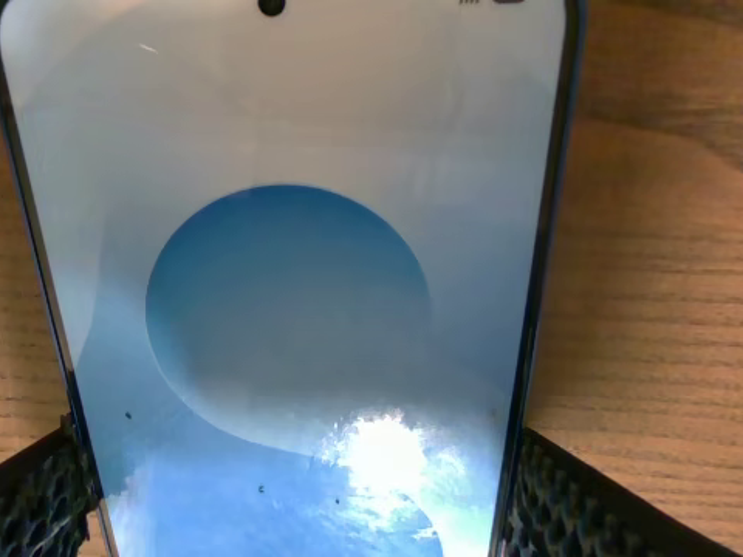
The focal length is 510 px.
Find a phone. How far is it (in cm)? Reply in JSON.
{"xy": [288, 155], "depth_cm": 6.9}
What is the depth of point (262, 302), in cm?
7.7
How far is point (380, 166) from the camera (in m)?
0.069
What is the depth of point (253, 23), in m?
0.063
